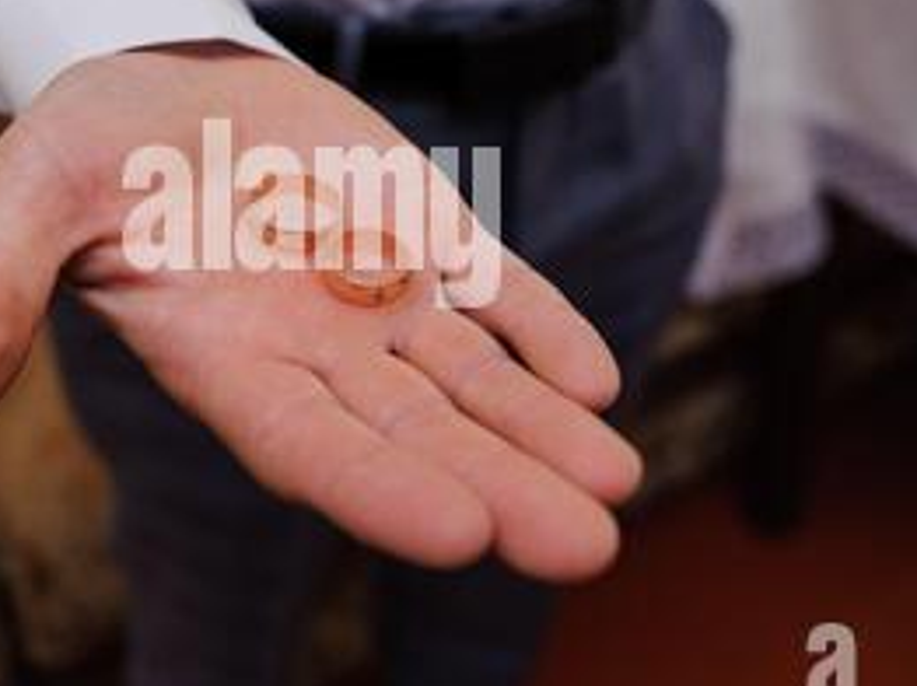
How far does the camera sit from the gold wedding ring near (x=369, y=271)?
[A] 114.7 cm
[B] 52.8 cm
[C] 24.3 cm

B

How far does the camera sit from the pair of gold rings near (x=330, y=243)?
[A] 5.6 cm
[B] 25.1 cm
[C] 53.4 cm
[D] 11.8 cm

C

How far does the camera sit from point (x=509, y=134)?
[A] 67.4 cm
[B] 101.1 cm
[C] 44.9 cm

A

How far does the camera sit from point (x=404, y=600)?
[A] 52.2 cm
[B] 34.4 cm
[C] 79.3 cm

C

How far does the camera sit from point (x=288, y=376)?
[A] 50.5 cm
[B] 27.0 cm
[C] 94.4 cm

A

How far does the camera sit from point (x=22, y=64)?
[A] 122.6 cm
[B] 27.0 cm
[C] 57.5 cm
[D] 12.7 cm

C

